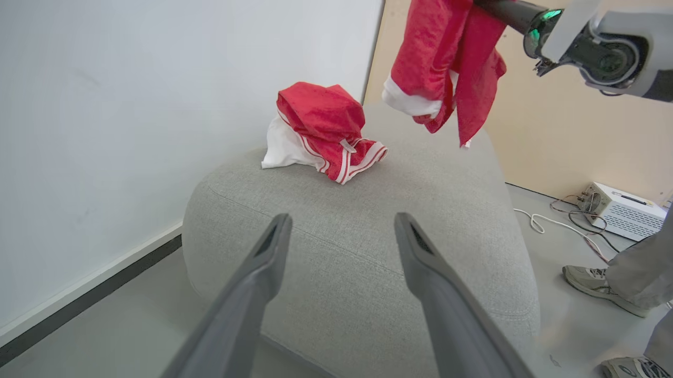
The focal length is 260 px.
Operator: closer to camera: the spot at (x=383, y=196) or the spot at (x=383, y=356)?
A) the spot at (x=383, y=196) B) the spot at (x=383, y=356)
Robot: B)
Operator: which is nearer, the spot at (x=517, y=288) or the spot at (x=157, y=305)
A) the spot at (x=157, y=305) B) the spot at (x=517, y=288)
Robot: B)
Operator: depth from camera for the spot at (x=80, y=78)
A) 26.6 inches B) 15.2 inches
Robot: B)
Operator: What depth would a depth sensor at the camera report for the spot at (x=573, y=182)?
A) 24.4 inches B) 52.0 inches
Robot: B)
